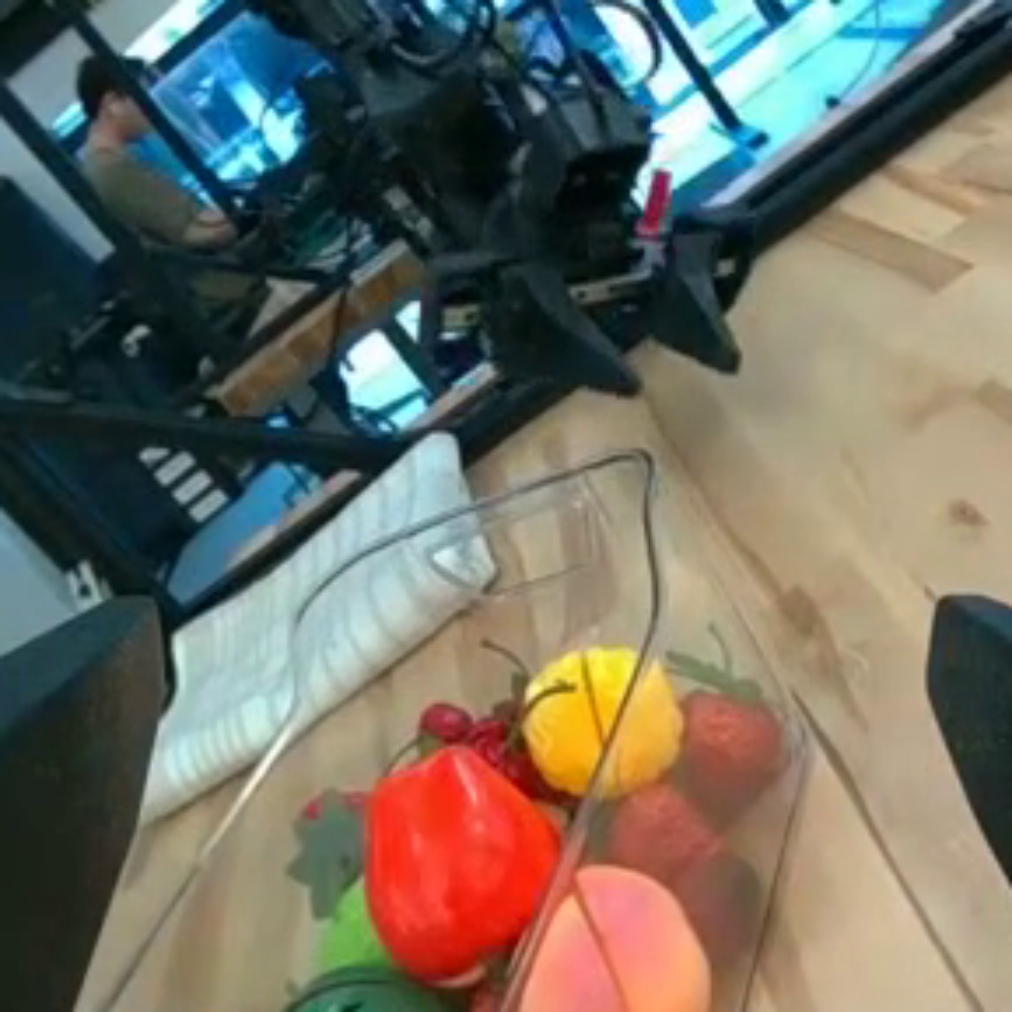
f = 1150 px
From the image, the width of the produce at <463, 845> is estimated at 54 mm.
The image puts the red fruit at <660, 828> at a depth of 333 mm.
